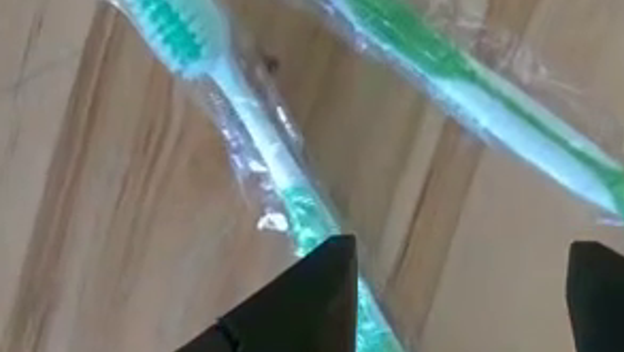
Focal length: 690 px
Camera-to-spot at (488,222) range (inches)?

7.2

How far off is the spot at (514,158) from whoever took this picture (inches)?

7.1

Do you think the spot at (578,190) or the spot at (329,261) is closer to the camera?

spot at (329,261)

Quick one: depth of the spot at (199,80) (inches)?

6.6

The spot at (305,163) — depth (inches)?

6.9

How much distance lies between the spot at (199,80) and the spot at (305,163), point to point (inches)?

1.3

